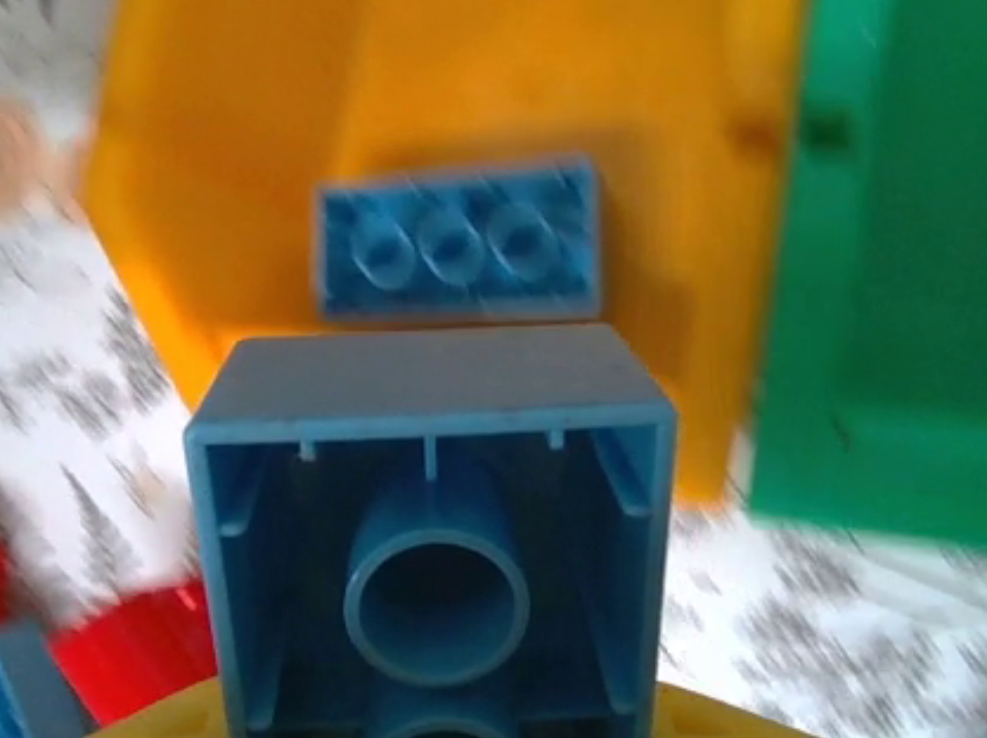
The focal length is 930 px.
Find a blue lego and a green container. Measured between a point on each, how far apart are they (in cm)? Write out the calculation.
Blue lego: at (434, 507), depth ≈ 7.0 cm
Green container: at (950, 400), depth ≈ 18.5 cm
Difference across the image ≈ 10.5 cm
Depth difference = 18.5 − 7.0 = 11.5 cm
Straight-line distance = √(difference across the image² + depth difference²) = √(10.5² + 11.5²) = 15.6 cm
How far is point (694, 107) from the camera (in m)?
0.21
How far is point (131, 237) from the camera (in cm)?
17.2
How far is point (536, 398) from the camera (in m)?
0.07
